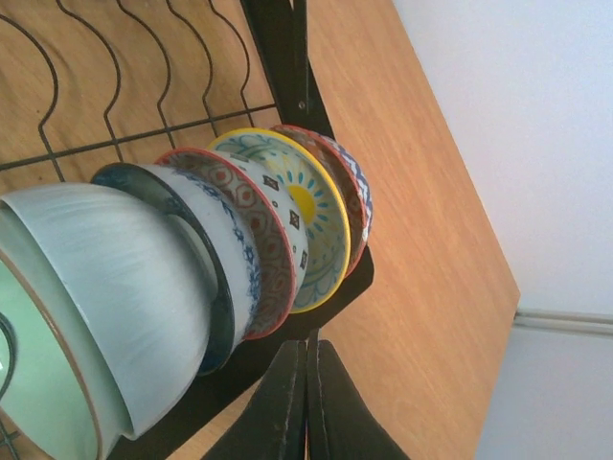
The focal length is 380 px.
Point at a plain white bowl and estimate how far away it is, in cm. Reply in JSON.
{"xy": [126, 267], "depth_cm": 13.4}
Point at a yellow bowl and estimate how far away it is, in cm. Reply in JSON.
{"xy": [324, 219], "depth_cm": 22.1}
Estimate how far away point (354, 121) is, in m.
0.422
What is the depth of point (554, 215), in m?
0.571
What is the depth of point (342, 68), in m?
0.416
